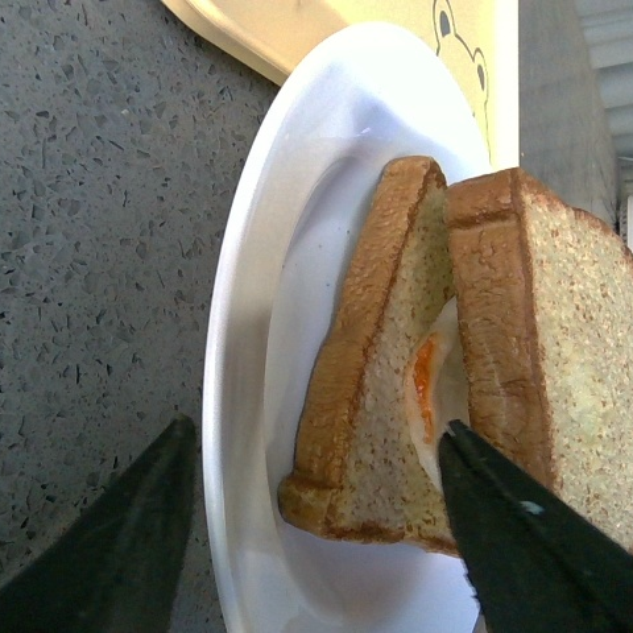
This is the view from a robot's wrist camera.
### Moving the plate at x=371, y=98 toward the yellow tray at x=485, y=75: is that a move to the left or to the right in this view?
Right.

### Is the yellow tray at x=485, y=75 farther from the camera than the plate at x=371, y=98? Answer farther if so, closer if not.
Farther.

